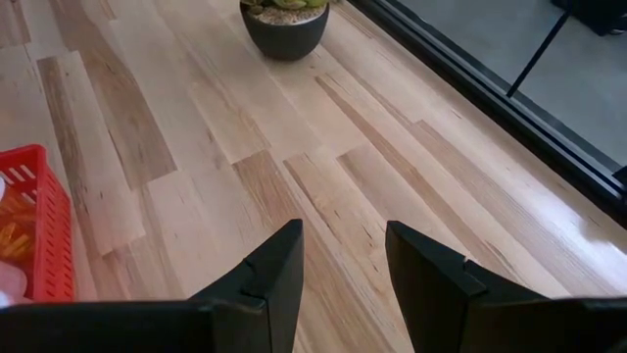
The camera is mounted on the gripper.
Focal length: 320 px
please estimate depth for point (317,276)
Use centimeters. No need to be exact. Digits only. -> 25
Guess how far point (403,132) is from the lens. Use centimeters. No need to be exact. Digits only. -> 34
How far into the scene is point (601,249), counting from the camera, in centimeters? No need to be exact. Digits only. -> 27
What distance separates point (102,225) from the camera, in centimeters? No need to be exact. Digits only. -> 26
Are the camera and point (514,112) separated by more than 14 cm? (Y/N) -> Y
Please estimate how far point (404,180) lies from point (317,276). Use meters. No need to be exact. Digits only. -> 0.12
